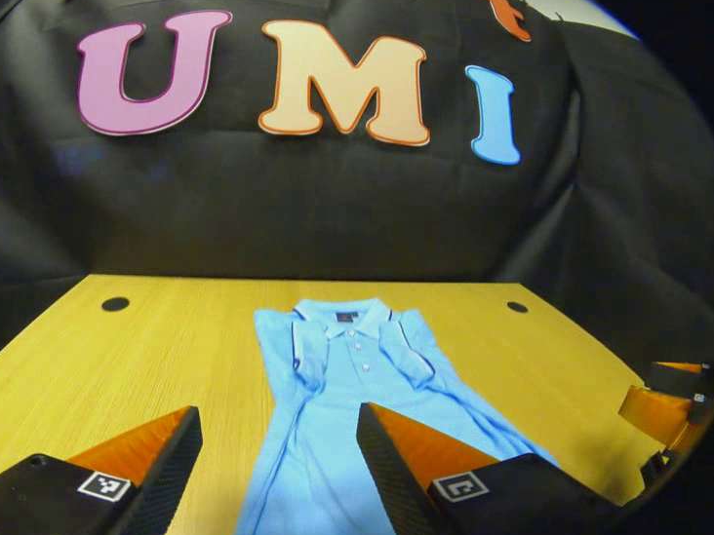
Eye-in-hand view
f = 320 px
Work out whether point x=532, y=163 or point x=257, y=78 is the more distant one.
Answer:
Point x=532, y=163
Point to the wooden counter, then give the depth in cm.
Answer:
x=99, y=373, 26 cm
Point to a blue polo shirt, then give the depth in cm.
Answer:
x=334, y=471, 22 cm
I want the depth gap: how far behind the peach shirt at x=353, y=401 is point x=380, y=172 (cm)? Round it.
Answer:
No peach shirt in this image
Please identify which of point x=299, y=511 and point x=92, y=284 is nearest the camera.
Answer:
Point x=299, y=511
